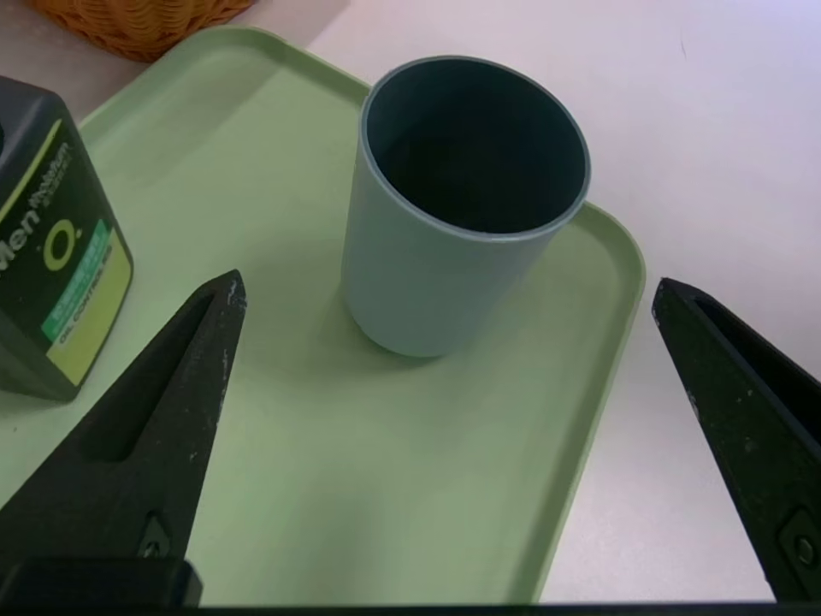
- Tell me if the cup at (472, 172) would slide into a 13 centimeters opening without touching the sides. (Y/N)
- Y
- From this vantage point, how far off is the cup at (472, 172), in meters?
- Roughly 0.214 meters from the viewpoint.
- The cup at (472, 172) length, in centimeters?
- My estimate is 10.9 centimeters.
